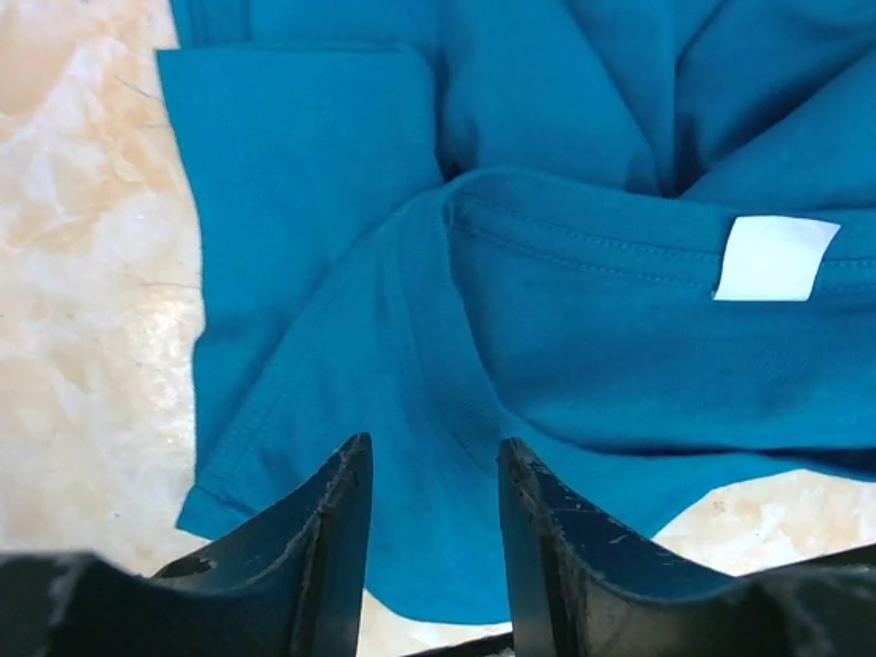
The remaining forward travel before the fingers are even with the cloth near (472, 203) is 59mm.
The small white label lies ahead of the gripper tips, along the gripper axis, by 44mm.
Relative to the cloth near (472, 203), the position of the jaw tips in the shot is lower.
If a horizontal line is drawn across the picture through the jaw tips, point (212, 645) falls below it.
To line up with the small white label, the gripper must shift right.
